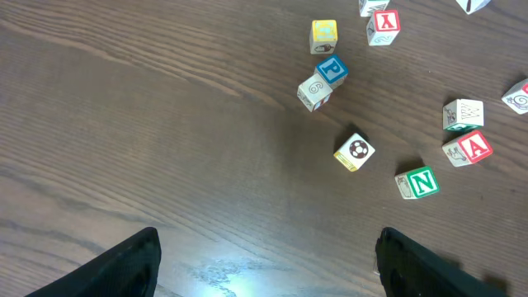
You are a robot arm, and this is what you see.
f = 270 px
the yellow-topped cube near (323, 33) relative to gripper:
right 7 cm, up 5 cm and forward 29 cm
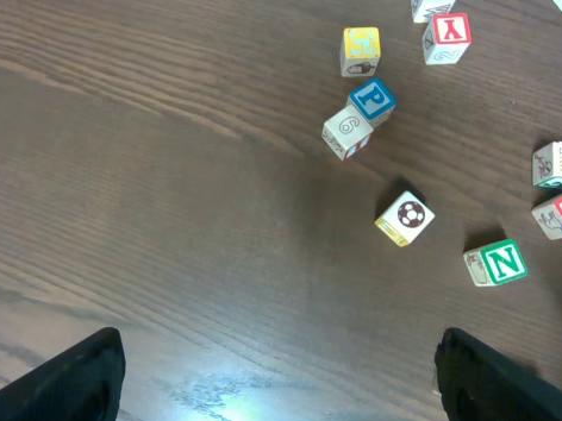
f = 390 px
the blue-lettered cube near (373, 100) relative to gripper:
right 8 cm, up 2 cm and forward 26 cm
